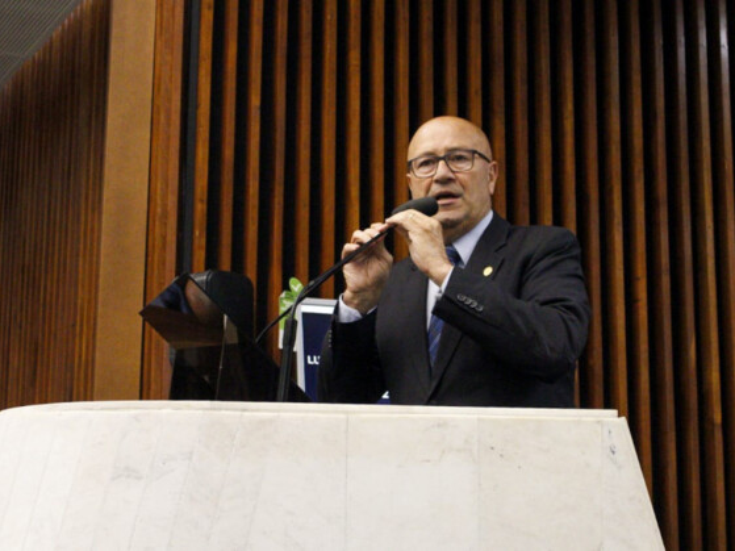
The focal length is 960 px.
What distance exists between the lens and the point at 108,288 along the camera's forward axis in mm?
3082

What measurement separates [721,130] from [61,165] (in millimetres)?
2647

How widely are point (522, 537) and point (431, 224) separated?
3.32ft

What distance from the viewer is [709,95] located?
395 centimetres

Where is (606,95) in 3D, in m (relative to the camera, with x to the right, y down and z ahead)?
(0.94, -0.71, 3.79)

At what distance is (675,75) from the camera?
12.7 ft

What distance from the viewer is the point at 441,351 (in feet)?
5.76

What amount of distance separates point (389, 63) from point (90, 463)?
10.2ft

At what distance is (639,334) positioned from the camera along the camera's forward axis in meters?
3.67

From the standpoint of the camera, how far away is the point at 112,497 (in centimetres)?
63

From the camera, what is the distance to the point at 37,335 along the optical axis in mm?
3945

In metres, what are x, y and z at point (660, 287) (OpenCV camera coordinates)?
(1.13, 0.05, 3.72)

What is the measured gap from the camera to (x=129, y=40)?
3.25 metres

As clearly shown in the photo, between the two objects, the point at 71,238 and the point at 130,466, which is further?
the point at 71,238

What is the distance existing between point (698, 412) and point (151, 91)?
2376 mm

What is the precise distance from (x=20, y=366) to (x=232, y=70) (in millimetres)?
1717

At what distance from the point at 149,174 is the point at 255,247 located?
428 millimetres

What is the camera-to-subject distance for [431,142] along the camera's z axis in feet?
6.60

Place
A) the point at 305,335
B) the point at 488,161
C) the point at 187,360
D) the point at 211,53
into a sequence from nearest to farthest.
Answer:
the point at 187,360 < the point at 488,161 < the point at 305,335 < the point at 211,53

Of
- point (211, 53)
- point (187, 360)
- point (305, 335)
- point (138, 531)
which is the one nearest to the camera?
point (138, 531)

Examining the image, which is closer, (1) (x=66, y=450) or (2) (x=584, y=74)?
(1) (x=66, y=450)

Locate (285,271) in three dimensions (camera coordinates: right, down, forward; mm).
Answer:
(-284, -14, 3346)

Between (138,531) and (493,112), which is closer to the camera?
(138,531)
